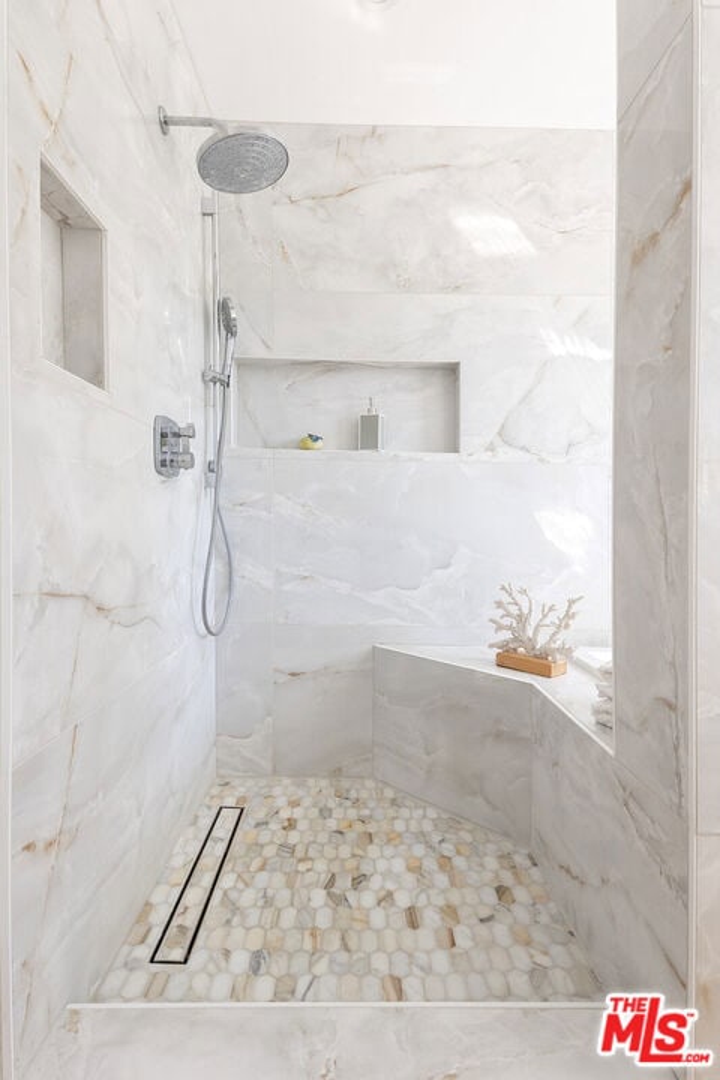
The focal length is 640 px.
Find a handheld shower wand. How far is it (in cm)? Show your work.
Position in the image: (216, 471)
Opposite edges: (213, 636), (225, 297)
Apparent size = √((225 - 213)² + (636 - 297)²) = 339 px
True size ≈ 113.0 cm
Distance = focal length · true size / apparent size = 640 · 113.0 / 339 = 213.3 cm
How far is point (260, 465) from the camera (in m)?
2.286
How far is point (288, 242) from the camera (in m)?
2.272
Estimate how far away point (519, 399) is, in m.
2.296
